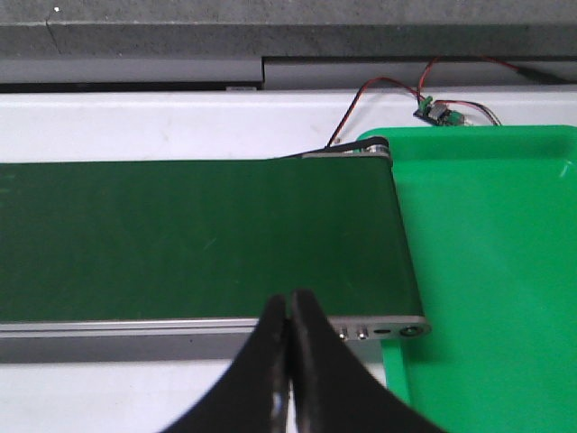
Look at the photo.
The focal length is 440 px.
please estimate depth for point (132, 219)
0.353 metres
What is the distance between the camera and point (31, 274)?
0.322 metres
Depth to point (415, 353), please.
0.352 metres
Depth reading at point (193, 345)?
0.362 metres
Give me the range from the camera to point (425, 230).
0.425 metres
